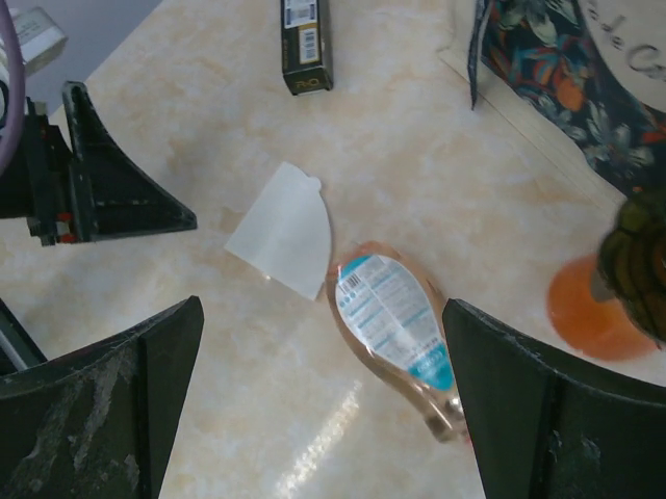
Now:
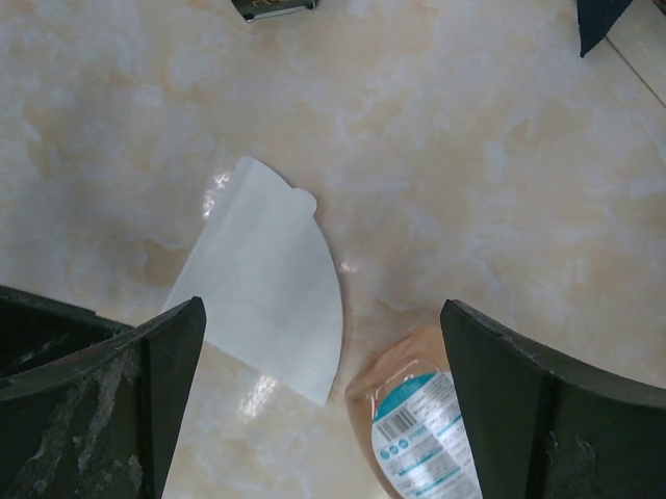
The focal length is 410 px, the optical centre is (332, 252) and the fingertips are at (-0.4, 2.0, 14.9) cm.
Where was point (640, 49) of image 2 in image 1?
[506, 107]
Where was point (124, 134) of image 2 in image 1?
[220, 152]
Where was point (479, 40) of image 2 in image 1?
[418, 104]
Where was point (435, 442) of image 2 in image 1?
[370, 293]
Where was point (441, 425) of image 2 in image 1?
[373, 283]
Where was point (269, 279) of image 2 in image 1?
[289, 227]
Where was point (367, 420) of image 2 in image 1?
[334, 283]
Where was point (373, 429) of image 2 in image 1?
[336, 288]
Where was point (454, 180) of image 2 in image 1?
[402, 175]
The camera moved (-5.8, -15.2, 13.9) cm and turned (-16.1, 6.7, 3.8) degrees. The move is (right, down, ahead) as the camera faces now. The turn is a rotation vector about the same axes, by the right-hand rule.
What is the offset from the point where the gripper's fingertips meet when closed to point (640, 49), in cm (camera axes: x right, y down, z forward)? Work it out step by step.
In image 1: (506, 107)
Lens distortion: small
Without the rotation = (506, 107) rotated by (16.1, -6.7, -3.8) degrees = (459, -42)
Shift in x = 459 − 640 = -181 px
Pixels from centre = 459 − 332 = 127 px
Depth = (focal length × move right − pixels from centre × move ahead) / shift = (410 × (-5.8) − 127 × 13.9) / (-181) = (-2378 − 1765.3) / (-181) = -4143.3 / (-181) = 22.9 cm
Right of the camera ≈ 17.4 cm
Down from the camera ≈ -11.6 cm
From the fingertips = (right, down, depth) − fingertips = (17.4, -11.6, 22.9) − (-0.4, 2.0, 14.9) = (17.8, -13.6, 8.0) cm
Would closing now pinch that exact spot? no
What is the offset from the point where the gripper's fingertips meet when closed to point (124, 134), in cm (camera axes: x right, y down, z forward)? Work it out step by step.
In image 1: (220, 152)
Lens distortion: small
Without the rotation = (220, 152) rotated by (16.1, -6.7, -3.8) degrees = (137, 20)
Shift in y = 20 − 134 = -114 px
Pixels from centre = 20 − 252 = -232 px
Depth = (focal length × move down − pixels from centre × move ahead) / shift = (410 × (-15.2) − (-232) × 13.9) / (-114) = (-6232 − (-3224.8)) / (-114) = -3007.2 / (-114) = 26.4 cm
Right of the camera ≈ -13.6 cm
Down from the camera ≈ -7.7 cm
From the fingertips = (right, down, depth) − fingertips = (-13.6, -7.7, 26.4) − (-0.4, 2.0, 14.9) = (-13.2, -9.7, 11.5) cm
Would closing now pinch that exact spot? no
